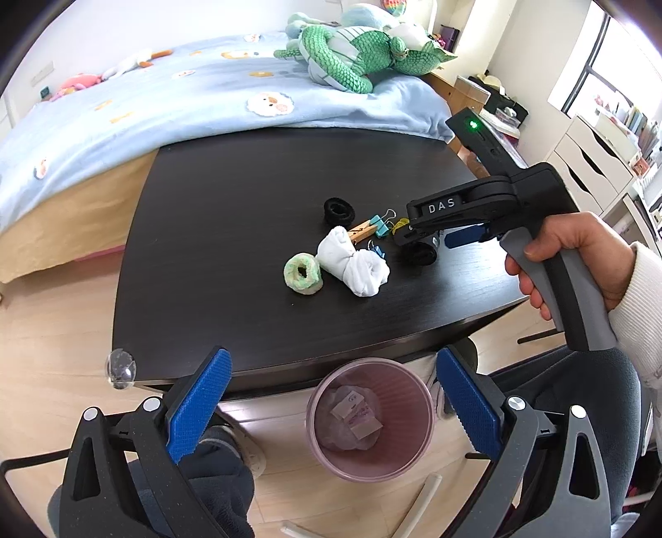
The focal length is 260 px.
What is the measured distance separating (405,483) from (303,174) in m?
0.687

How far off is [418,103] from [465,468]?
921 millimetres

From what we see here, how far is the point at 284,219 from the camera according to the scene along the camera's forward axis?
28.1 centimetres

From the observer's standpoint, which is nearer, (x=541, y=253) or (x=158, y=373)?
(x=541, y=253)

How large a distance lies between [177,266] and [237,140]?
0.248m

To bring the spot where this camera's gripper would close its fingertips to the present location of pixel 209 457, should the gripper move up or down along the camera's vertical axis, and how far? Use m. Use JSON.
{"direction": "down", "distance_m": 0.187}

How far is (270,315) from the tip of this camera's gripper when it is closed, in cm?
10.9

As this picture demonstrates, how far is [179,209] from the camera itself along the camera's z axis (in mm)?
265

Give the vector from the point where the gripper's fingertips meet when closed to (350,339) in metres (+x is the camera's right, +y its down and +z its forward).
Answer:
(0.015, 0.018, 0.095)

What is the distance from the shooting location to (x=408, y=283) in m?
0.268

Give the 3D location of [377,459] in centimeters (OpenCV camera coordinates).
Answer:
(8.1, 33.7, 38.7)

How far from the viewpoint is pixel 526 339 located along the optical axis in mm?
677

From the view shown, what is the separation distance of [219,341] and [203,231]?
0.420 feet

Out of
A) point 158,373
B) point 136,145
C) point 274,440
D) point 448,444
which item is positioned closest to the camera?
point 158,373

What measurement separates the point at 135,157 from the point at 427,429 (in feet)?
2.275

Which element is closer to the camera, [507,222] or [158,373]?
[507,222]

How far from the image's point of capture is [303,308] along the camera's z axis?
0.765ft

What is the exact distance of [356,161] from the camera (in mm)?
367

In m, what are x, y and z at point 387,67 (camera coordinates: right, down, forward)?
(0.125, -0.504, 0.436)

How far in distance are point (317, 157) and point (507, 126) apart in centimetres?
154.7

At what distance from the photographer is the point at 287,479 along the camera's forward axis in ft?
1.412

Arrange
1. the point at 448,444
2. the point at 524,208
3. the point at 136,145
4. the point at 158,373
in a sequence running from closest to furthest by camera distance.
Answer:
1. the point at 524,208
2. the point at 158,373
3. the point at 136,145
4. the point at 448,444

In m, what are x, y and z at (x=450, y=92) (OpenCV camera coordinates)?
(0.273, -0.443, 0.431)

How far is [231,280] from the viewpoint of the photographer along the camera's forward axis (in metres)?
0.233

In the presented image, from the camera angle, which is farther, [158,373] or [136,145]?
[136,145]

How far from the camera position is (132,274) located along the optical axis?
21.3 cm

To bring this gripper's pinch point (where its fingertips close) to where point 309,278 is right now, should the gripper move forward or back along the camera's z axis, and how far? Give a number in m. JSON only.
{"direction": "forward", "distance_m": 0.092}
